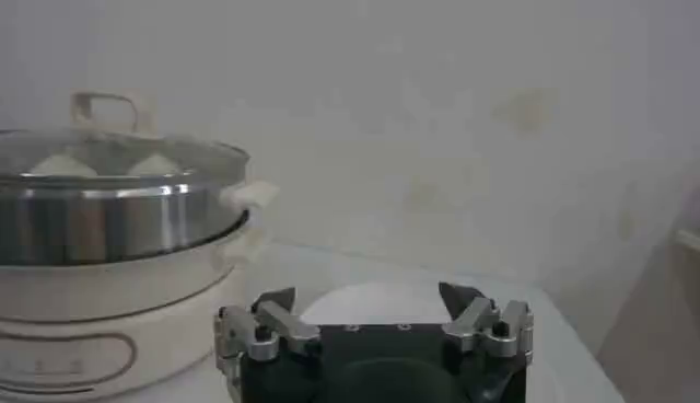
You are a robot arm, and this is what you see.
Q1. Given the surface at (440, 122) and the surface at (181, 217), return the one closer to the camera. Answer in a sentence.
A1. Of the surface at (440, 122) and the surface at (181, 217), the lower depth value goes to the surface at (181, 217).

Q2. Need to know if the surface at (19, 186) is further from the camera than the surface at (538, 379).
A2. no

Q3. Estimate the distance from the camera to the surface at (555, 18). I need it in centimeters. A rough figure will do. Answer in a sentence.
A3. In camera coordinates, the surface at (555, 18) has a depth of 56 cm.

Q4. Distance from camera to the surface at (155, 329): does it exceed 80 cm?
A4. no

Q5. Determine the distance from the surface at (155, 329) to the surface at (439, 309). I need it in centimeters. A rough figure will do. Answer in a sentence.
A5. The surface at (155, 329) and the surface at (439, 309) are 39 cm apart.

